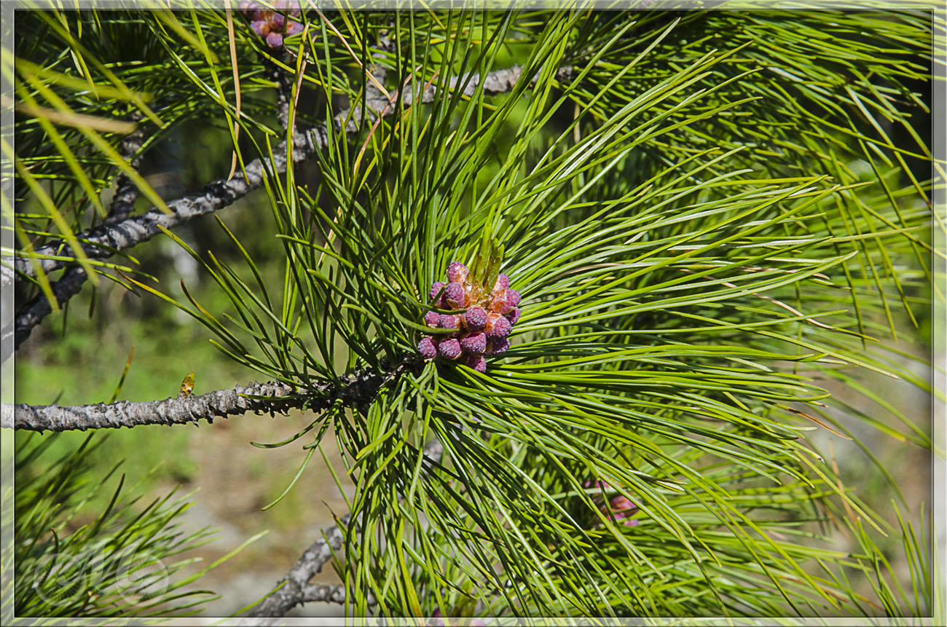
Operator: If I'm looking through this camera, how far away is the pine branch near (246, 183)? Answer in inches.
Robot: 10.9 inches
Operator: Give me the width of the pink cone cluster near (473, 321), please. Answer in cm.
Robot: 2.8 centimeters
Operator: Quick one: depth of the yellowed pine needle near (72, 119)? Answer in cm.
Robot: 14.9 centimeters
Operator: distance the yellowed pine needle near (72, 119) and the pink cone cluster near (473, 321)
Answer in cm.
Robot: 10.2 centimeters
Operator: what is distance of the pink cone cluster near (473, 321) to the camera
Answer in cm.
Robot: 20.8 centimeters
